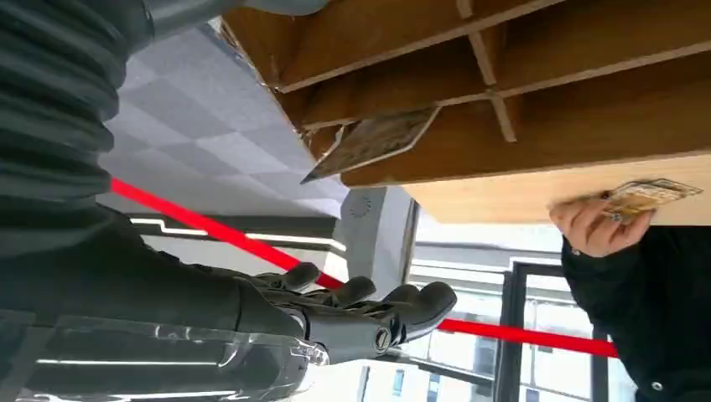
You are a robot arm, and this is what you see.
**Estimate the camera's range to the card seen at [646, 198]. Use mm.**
407 millimeters from the camera.

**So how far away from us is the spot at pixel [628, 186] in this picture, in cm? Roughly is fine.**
The camera is 40 centimeters from the spot at pixel [628, 186].

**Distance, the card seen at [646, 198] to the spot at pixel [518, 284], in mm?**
Approximately 3254 millimeters.

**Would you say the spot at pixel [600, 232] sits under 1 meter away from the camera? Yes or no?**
Yes.

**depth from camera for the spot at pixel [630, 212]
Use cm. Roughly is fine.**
43 centimeters.

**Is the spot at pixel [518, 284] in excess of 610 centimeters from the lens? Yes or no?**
No.

